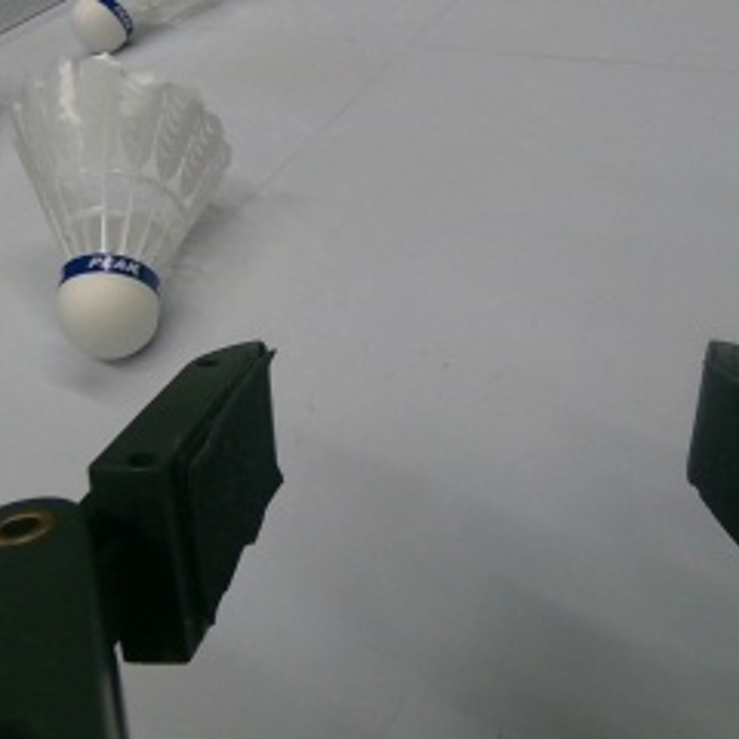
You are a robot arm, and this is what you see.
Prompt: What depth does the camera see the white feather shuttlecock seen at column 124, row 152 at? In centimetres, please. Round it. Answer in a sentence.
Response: The white feather shuttlecock seen at column 124, row 152 has a depth from the camera of 18cm.

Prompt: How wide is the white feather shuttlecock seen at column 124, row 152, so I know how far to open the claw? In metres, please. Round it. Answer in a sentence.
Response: In reality, the white feather shuttlecock seen at column 124, row 152 is 0.05m wide.

